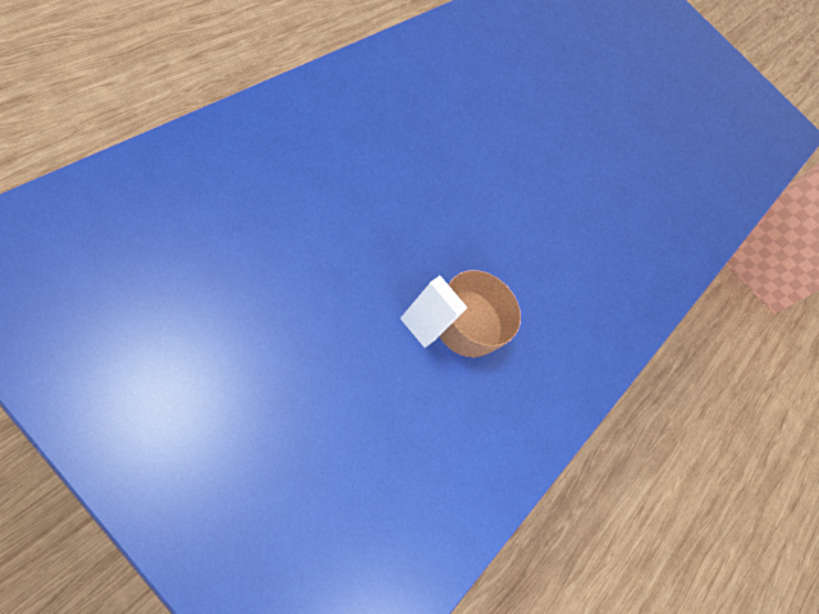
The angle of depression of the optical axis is 55 deg.
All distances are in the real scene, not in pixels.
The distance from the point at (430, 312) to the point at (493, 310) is 17.3 cm.
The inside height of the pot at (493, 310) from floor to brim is 5.5 cm.
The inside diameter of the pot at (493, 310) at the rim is 13.1 cm.
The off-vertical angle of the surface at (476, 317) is 90 deg.
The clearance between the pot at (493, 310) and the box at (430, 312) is 0.8 cm.
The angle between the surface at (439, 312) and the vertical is 0 deg.
